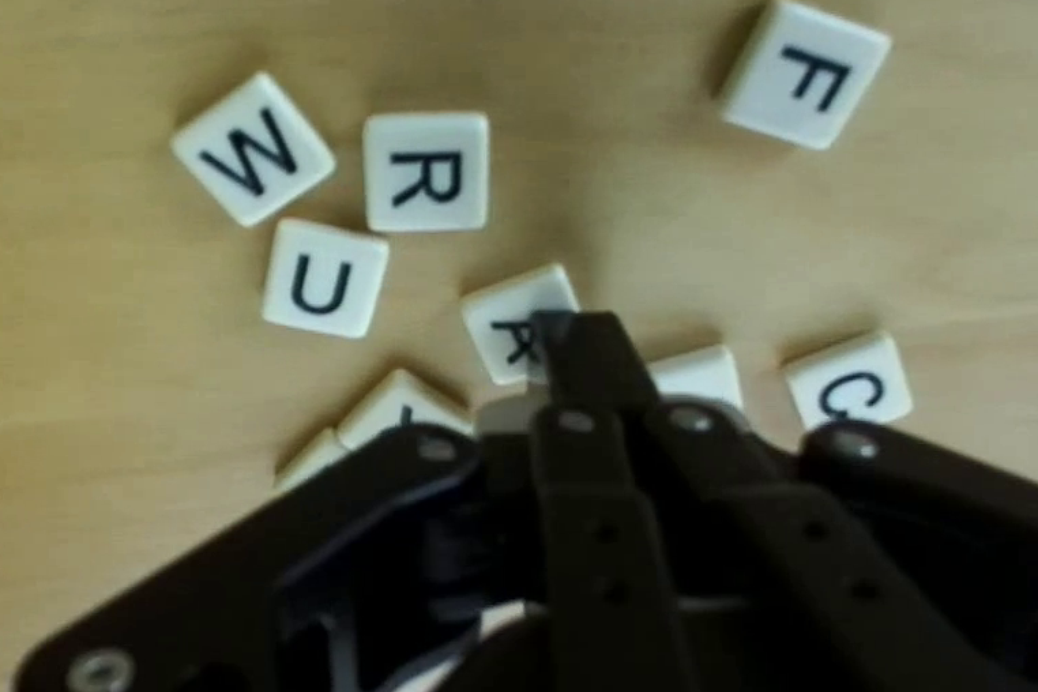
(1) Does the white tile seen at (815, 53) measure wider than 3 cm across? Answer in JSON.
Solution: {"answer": false}
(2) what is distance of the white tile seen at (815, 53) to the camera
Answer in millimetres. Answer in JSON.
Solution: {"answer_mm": 144}
